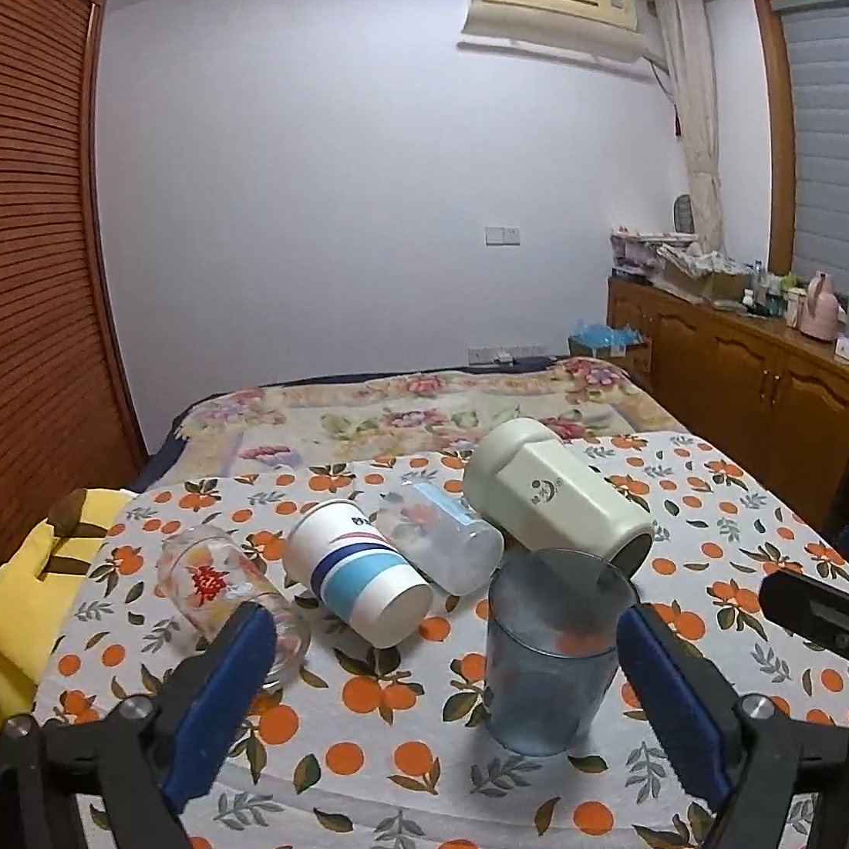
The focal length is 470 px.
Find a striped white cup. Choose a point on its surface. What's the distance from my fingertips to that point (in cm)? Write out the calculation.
Where the fingertips would meet: pixel (448, 603), depth ≈ 13.1 cm
Striped white cup: pixel (364, 581), depth ≈ 27.1 cm
Forward = object depth - fingertip depth = 27.1 - 13.1 = 14.0 cm
Right of the fingertips ≈ -4.9 cm
Down from the fingertips ≈ 2.5 cm
Distance = √(forward² + right² + down²) = √(14.0² + (-4.9)² + 2.5²) = 15.0 cm
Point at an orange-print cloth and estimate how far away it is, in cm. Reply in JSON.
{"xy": [364, 824], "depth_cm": 18.6}
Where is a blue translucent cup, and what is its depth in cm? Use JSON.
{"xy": [557, 601], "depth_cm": 19.6}
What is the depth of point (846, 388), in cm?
101.1
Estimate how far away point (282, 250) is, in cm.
187.5
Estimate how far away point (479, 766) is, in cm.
21.9
